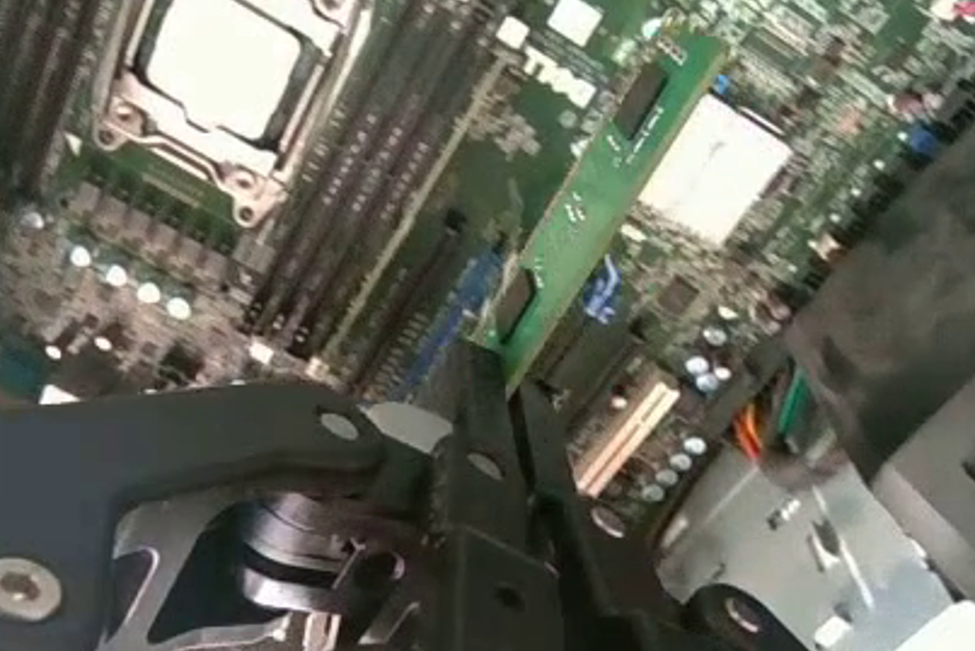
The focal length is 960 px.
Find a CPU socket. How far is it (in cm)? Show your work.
Location: (238, 37)
Opposite edges: (118, 18), (334, 102)
Size in pixels = √((334 − 118)² + (102 − 18)²) = 232 px
Real size ≈ 7.6 cm
Depth = focal length × real size / size in pixels = 960 × 7.6 / 232 = 31.4 cm
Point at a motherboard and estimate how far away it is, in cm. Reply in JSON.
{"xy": [252, 129], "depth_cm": 33.2}
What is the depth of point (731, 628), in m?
0.120
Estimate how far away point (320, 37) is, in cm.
31.5
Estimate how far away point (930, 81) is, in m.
0.313
